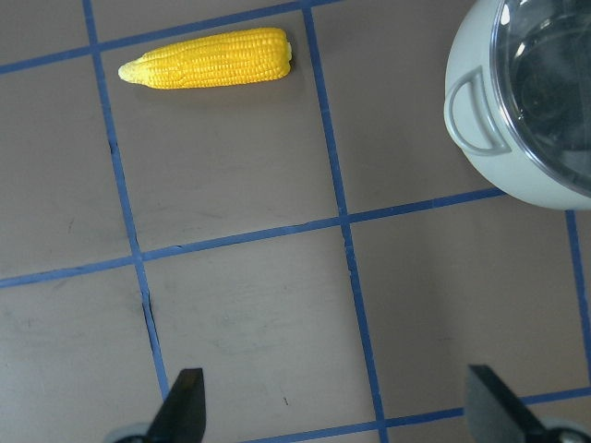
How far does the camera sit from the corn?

around 42.4 cm

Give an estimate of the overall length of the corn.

around 18.4 cm

